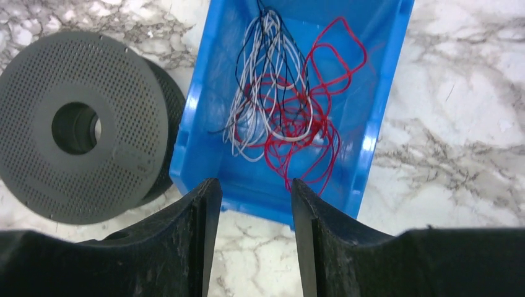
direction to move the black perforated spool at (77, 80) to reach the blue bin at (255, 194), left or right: right
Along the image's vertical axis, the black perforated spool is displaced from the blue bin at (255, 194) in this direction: up.
